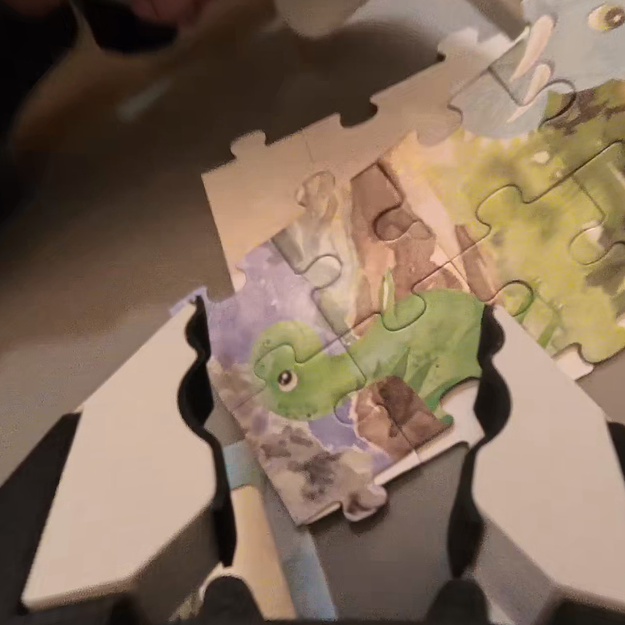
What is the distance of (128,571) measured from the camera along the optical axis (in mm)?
62

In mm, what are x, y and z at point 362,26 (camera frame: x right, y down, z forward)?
(23, -121, 204)

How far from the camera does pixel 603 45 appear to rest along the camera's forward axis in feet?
0.553

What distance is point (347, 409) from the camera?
0.163 meters

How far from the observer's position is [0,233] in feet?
0.787

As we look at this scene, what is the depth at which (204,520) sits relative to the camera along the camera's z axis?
68mm

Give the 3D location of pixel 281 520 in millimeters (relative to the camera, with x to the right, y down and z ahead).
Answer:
(-10, 75, 160)

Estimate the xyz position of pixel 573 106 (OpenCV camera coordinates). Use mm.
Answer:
(97, -74, 166)

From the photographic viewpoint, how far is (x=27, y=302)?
22.3cm

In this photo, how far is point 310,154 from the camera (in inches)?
7.73

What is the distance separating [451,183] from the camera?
6.84 inches

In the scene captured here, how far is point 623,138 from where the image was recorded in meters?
0.158
